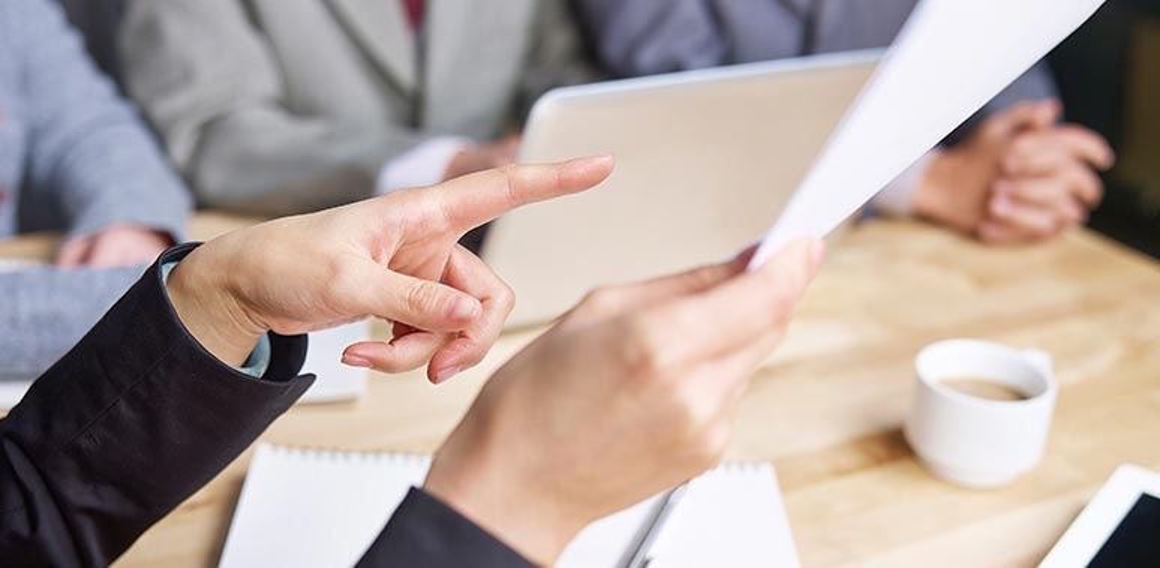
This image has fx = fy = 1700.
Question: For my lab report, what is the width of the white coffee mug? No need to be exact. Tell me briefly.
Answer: About 9 cm across.

